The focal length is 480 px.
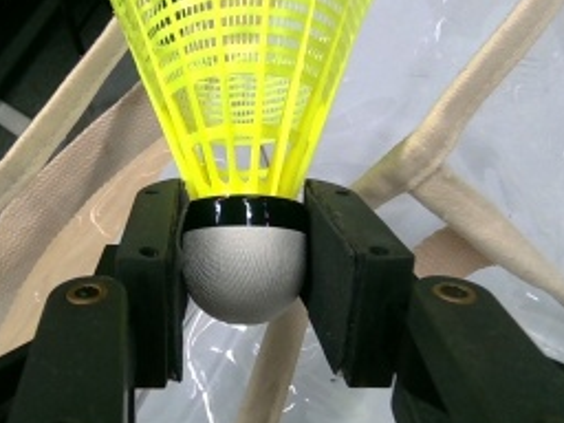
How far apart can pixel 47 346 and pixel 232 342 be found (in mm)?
254

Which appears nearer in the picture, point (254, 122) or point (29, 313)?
point (254, 122)

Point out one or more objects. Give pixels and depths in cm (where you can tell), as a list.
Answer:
- clear bag (540,122)
- yellow shuttlecock (245,100): 8.3 cm

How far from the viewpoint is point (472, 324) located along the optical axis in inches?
2.72

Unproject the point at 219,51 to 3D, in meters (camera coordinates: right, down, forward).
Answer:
(-0.011, -0.027, 0.079)

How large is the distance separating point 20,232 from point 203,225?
0.14 meters

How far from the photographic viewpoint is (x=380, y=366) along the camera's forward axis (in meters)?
0.08

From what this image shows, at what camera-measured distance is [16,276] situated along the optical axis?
0.19 meters

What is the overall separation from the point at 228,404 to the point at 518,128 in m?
0.24

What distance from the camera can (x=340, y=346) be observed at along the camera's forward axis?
0.08m

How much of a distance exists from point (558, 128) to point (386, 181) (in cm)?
23.4

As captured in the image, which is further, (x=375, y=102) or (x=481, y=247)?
(x=375, y=102)

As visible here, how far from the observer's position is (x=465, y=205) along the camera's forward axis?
0.13 meters

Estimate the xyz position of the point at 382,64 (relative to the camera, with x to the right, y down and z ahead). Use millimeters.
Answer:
(70, -105, 359)

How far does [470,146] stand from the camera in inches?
12.46

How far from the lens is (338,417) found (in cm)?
27.0

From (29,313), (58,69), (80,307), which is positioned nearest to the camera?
(80,307)

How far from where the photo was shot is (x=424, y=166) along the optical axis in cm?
12.0
